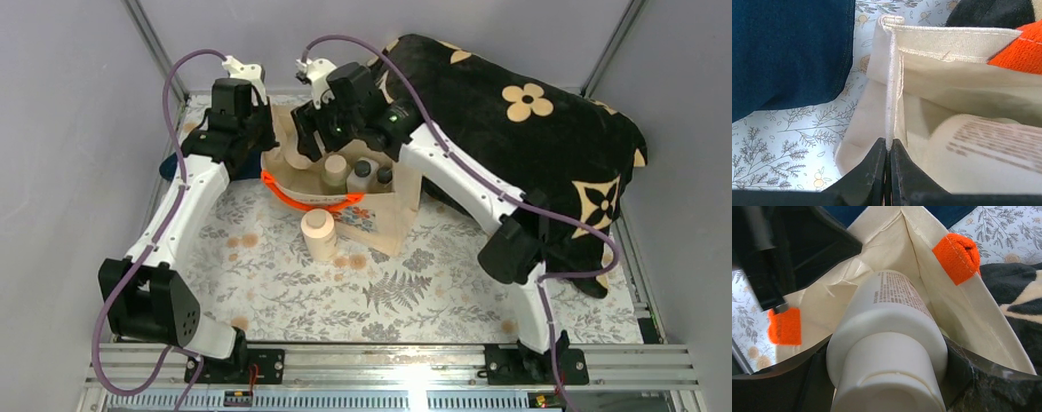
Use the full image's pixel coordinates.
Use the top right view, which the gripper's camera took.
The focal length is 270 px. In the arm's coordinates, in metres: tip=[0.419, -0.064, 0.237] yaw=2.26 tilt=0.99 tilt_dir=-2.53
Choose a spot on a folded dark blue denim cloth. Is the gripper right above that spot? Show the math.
Folded dark blue denim cloth: pixel (759, 24)
Spot straight below the gripper: (867, 141)
Gap right in the picture ≈ -0.120 m
Gap up in the picture ≈ 0.123 m
Picture right, in the arm's axes = (cos(yaw), sin(yaw)) = (cos(2.26), sin(2.26)) = (-0.636, 0.772)
Picture up, in the arm's axes = (-sin(yaw), cos(yaw)) = (-0.772, -0.636)
Move = gap right × picture right + gap up × picture up = -0.120 × (-0.636, 0.772) + 0.123 × (-0.772, -0.636) = (-0.019, -0.171) m
Goal = tip + move = (0.419, -0.064) + (-0.019, -0.171) = (0.400, -0.235) m
Distance to move = √((-0.019)² + (-0.171)²) = 0.172 m
Lined up (within 0.02 m)? 0.172 ≥ 0.02, so no
